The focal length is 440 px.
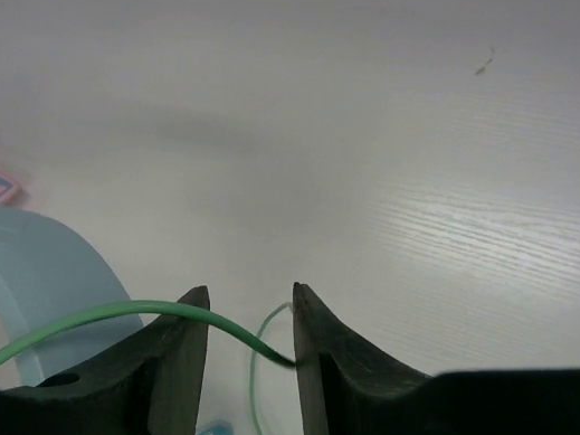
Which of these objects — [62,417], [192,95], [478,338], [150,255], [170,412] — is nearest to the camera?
[62,417]

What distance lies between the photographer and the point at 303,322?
11.2 centimetres

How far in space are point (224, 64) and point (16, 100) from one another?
236mm

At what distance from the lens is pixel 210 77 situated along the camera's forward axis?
1.373 ft

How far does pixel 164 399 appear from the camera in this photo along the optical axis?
0.08 meters

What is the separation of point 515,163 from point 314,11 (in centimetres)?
22.0

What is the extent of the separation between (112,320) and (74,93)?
39.0 cm

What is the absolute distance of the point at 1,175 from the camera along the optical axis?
41.5 centimetres

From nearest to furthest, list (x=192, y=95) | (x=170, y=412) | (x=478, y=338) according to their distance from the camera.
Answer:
(x=170, y=412), (x=478, y=338), (x=192, y=95)

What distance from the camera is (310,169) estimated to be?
380mm

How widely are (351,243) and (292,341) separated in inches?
3.64

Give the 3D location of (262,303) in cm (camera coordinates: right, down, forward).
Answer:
(-2.3, 7.1, 36.3)

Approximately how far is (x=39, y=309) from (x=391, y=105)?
0.33 m

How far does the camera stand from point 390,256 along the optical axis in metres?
0.35

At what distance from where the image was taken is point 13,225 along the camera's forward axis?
0.449ft

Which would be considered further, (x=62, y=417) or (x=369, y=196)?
(x=369, y=196)

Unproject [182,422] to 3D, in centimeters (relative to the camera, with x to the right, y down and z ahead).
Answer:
(-2.5, 4.7, 9.8)

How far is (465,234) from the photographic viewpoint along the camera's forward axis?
345mm

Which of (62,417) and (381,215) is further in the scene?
(381,215)

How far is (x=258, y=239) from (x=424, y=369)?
16.5 centimetres

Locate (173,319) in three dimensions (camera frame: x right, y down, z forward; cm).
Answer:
(-2.9, 2.6, 10.9)

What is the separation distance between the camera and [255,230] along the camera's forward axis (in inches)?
14.87

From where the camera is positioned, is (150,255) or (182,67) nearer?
(150,255)
